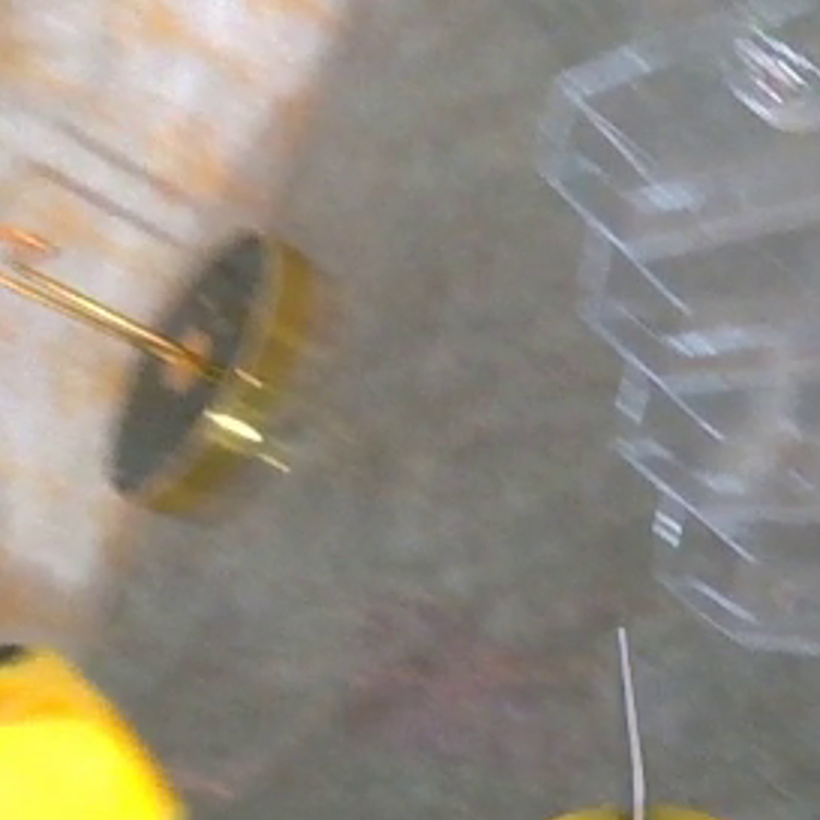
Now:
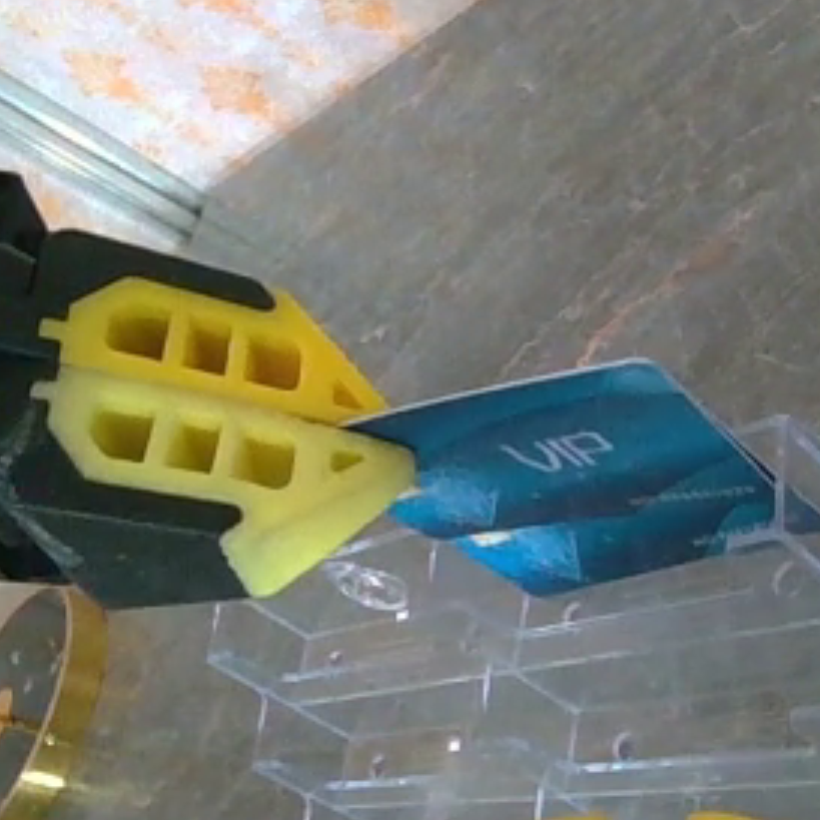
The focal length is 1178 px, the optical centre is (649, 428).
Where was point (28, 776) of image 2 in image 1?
[223, 422]
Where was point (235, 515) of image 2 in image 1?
moved
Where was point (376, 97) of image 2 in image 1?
out of view
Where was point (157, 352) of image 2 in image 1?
out of view
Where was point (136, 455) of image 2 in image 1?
out of view
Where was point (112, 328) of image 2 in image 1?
out of view
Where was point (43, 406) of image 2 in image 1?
out of view
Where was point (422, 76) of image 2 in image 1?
out of view
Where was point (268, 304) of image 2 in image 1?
moved
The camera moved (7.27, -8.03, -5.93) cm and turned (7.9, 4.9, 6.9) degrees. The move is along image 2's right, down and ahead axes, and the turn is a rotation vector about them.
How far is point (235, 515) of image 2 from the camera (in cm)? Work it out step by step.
Same point in image 1: it moved, so can't triangulate
Depth ≈ 20.0 cm
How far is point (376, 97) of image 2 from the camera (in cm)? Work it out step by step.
Same point in image 1: out of view, so can't triangulate
Depth ≈ 69.2 cm
